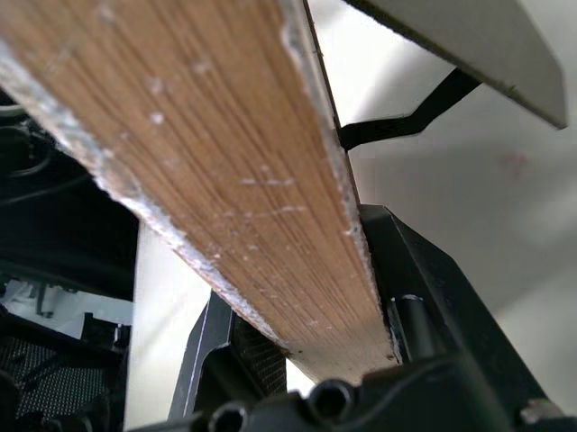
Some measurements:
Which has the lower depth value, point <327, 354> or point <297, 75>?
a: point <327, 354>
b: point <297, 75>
b
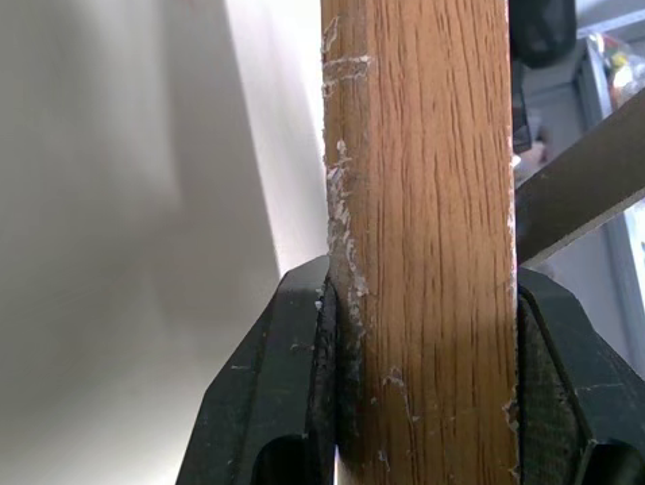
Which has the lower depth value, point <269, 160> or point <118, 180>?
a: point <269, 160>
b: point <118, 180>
b
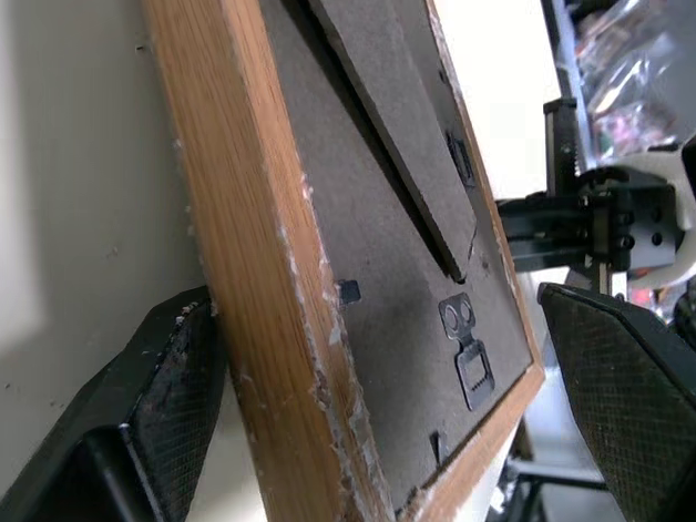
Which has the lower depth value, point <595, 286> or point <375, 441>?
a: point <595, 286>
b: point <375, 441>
b
